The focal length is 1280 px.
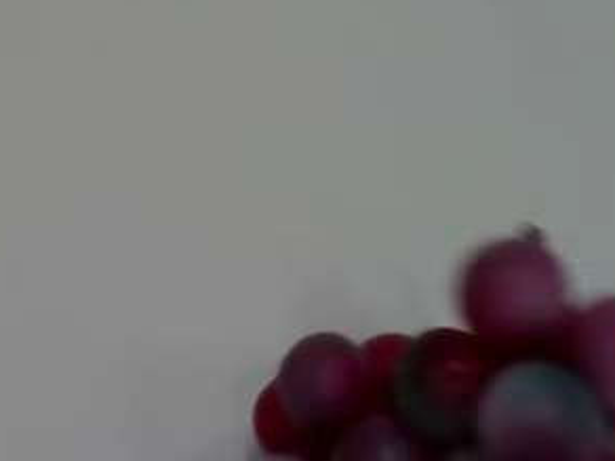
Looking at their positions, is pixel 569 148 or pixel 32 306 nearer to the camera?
pixel 32 306

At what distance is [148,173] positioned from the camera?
29.5 centimetres

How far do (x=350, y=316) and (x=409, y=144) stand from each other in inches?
2.21

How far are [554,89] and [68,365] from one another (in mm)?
144

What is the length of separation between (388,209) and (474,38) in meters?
0.069

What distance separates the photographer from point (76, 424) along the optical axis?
24.7 centimetres

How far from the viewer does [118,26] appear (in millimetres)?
331

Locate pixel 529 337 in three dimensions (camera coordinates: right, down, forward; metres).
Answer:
(0.035, 0.017, 0.207)

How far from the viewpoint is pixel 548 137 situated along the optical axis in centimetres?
31.4

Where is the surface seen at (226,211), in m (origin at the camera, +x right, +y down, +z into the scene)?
(-0.018, -0.004, 0.289)

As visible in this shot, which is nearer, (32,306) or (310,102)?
(32,306)

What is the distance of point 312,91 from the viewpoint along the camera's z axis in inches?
12.55

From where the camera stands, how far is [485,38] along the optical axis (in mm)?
339

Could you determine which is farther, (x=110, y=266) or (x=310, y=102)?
(x=310, y=102)

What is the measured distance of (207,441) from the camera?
24.7 cm

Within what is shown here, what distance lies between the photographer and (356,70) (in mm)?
326

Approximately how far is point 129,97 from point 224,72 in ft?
0.084

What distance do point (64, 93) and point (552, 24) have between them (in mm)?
131

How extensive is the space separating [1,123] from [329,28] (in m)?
0.091

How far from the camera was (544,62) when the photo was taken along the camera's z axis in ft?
1.094

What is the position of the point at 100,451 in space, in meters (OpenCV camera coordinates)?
(-0.039, 0.042, 0.243)
